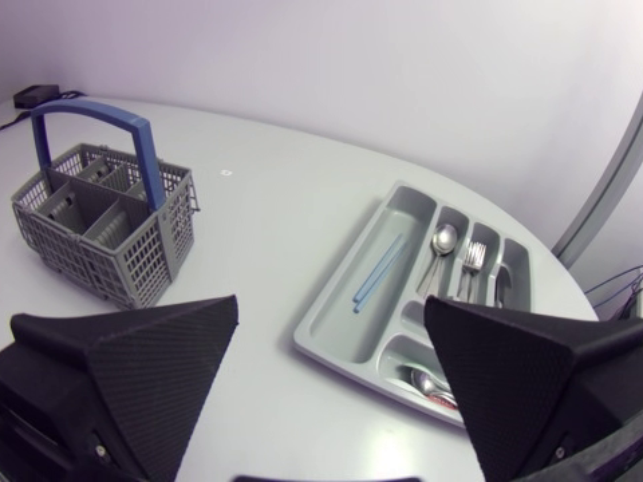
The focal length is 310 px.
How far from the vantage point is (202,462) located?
0.211 m

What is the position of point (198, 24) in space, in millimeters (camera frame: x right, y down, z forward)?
(-327, -553, 595)

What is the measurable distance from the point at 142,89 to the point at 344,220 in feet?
2.507

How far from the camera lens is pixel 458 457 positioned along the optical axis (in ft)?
0.808

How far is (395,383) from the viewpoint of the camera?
0.291m

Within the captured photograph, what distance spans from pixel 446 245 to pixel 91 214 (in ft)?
1.751

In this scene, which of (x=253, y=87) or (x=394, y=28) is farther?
(x=253, y=87)

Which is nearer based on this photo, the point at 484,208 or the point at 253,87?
the point at 484,208

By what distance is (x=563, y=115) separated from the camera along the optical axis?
56.2 cm

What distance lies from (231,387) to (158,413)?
0.253m

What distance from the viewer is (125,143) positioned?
55.9 centimetres

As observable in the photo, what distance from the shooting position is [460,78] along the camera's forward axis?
23.21 inches

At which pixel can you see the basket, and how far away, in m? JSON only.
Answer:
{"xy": [98, 226], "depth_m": 0.249}

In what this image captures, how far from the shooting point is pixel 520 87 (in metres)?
0.559

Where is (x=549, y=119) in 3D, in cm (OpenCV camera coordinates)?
(59.6, -31.1, 58.4)

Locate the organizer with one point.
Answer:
[369,252]

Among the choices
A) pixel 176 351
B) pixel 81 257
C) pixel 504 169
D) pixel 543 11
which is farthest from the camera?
pixel 504 169

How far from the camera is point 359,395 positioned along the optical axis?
0.295 meters

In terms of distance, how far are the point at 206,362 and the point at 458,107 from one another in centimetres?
75.7
